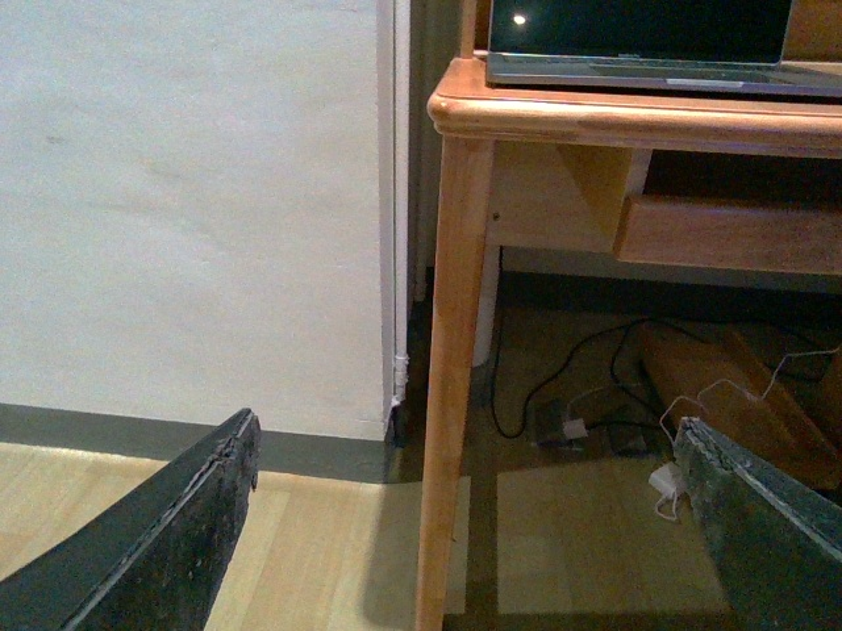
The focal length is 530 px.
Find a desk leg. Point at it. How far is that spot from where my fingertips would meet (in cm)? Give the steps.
Where the fingertips would meet: at (466, 433), depth ~ 10.2 cm
Desk leg: at (466, 158), depth ~ 37.6 cm
Ahead = object depth - fingertip depth = 37.6 - 10.2 = 27.4 cm
Right of the fingertips ~ 2.4 cm
Down from the fingertips ~ -14.0 cm
Distance = sqrt(ahead**2 + right**2 + down**2) = sqrt(27.4**2 + 2.4**2 + (-14.0)**2) = 30.9 cm
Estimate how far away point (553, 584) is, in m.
0.858
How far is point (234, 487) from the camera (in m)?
0.089
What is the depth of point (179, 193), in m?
0.722
